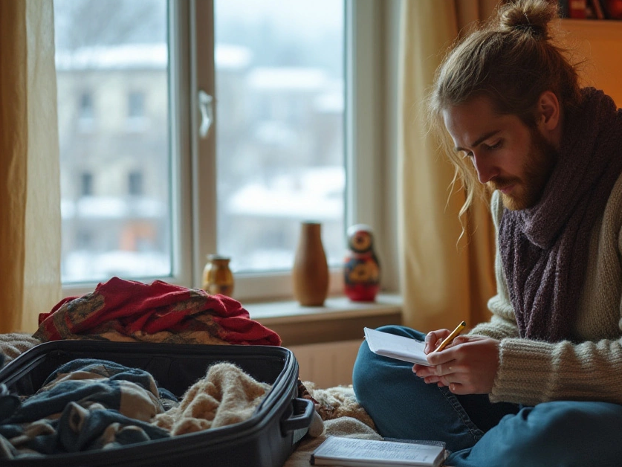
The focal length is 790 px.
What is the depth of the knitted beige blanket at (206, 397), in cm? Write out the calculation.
Edge pixels: (172, 436), (244, 371)
Actual span ≈ 15.2 cm
Apparent span = √((244 − 172)² + (436 − 371)²) = 97 px
Distance = focal length × actual span / apparent span = 790 × 15.2 / 97 = 123.8 cm
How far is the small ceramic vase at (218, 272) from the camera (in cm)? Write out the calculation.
Edge pixels: (217, 254), (217, 294)
Actual span ≈ 11.5 cm
Apparent span = 294 − 254 = 40 px
Distance = focal length × actual span / apparent span = 790 × 11.5 / 40 = 227.1 cm
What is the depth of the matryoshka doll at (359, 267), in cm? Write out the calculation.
Edge pixels: (362, 224), (361, 302)
Actual span ≈ 24.8 cm
Apparent span = √((362 − 361)² + (302 − 224)²) = 78 px
Distance = focal length × actual span / apparent span = 790 × 24.8 / 78 = 251.2 cm
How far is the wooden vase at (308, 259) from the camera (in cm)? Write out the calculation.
Edge pixels: (310, 221), (310, 307)
Actual span ≈ 26.3 cm
Apparent span = 307 − 221 = 86 px
Distance = focal length × actual span / apparent span = 790 × 26.3 / 86 = 241.6 cm
